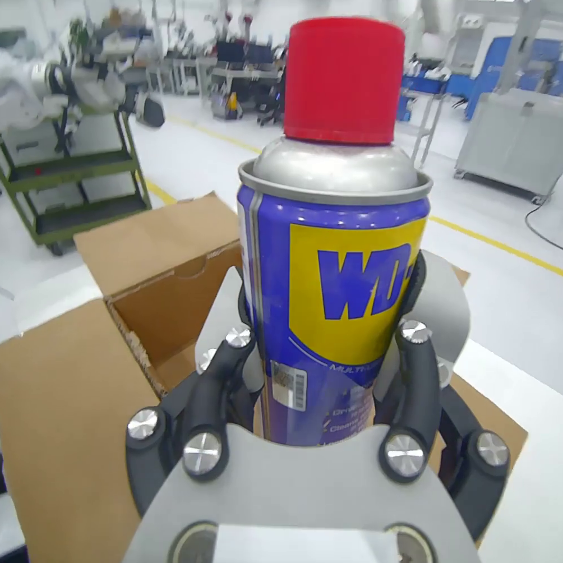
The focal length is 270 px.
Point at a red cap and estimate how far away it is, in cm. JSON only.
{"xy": [343, 82], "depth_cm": 6.6}
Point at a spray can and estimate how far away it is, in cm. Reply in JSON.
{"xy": [333, 207], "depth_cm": 6.8}
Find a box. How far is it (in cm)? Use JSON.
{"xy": [71, 379], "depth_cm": 24.0}
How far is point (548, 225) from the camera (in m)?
2.265
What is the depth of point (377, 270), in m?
0.075
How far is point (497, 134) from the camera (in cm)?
257.4
